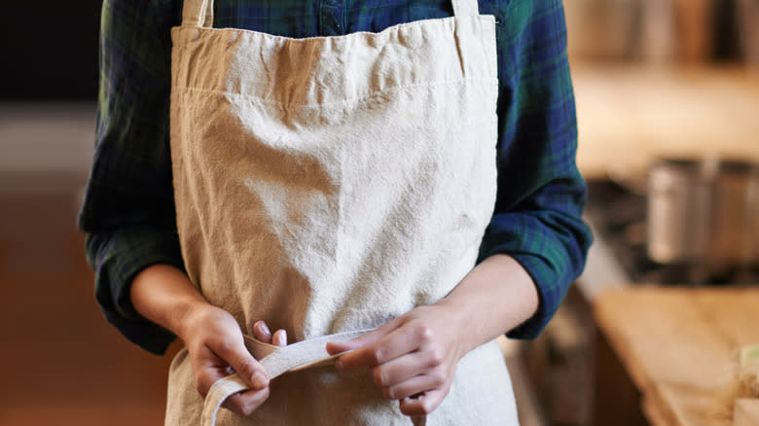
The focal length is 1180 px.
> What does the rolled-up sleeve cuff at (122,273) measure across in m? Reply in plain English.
In reality, the rolled-up sleeve cuff at (122,273) is 0.12 metres wide.
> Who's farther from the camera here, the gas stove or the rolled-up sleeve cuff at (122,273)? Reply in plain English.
Ranking the gas stove and the rolled-up sleeve cuff at (122,273) by depth, the farther comes out as the gas stove.
